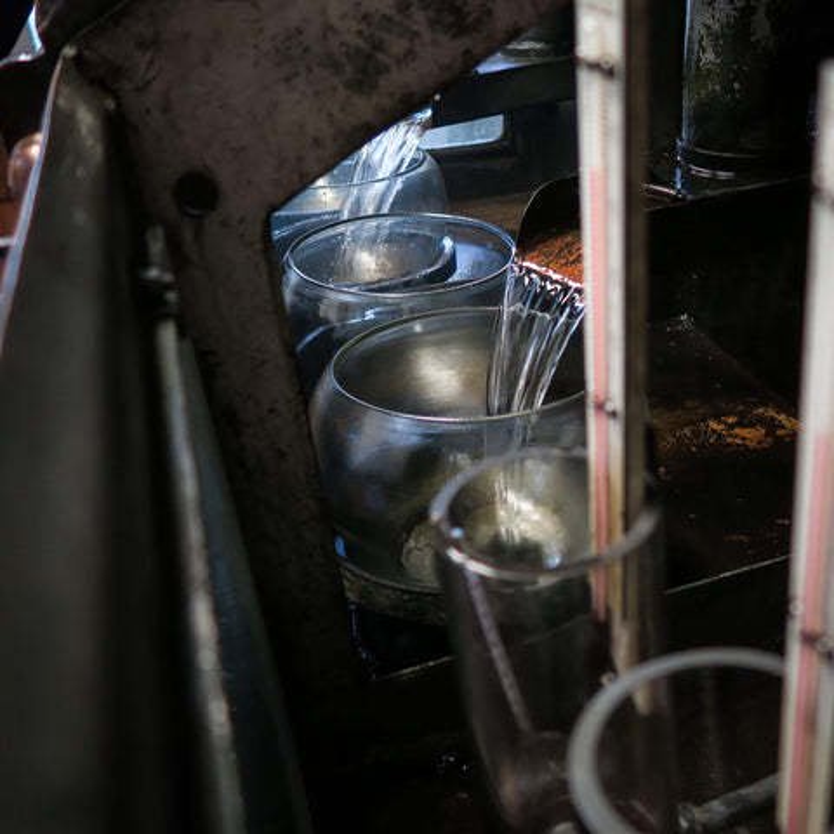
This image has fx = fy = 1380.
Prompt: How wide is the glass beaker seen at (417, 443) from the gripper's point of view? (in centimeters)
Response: My estimate is 18.7 cm.

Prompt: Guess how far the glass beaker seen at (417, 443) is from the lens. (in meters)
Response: Estimated at 0.778 m.

